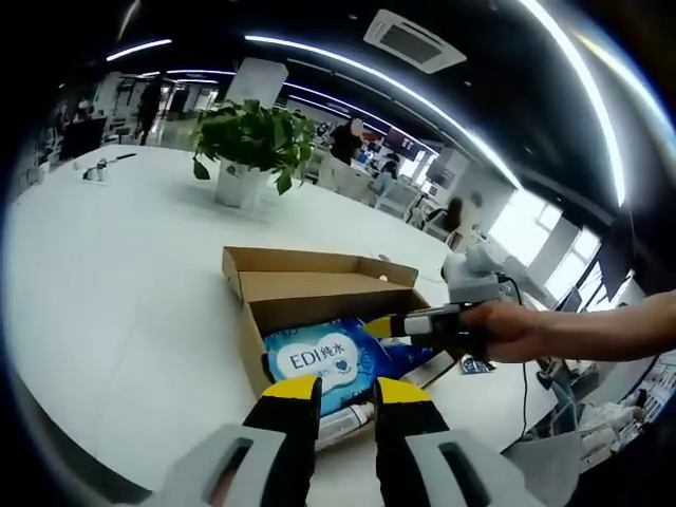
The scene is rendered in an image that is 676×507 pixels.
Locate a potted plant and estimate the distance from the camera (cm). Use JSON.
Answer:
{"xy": [248, 143], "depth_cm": 38.7}

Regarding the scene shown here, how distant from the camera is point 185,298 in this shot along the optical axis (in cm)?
26.0

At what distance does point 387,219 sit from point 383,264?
28.51 inches

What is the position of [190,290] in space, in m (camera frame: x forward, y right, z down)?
(0.275, -0.237, 0.025)

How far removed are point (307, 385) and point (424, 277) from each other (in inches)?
26.26

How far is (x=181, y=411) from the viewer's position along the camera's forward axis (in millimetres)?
149

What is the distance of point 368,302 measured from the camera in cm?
33.2

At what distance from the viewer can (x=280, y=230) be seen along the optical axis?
1.765 ft

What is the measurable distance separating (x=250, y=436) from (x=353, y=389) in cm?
21.4

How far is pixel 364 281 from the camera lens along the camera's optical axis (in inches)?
15.66

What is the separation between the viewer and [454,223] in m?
2.865

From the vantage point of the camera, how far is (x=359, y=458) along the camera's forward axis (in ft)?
0.634

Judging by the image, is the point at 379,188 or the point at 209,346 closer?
the point at 209,346

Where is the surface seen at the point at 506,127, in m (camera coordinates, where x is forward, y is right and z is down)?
(2.494, 2.771, -2.576)

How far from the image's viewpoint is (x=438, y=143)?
15.857ft

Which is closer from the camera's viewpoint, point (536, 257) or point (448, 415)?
point (448, 415)

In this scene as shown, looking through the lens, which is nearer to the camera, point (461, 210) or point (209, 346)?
point (209, 346)

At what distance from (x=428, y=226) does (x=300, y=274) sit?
2946 millimetres
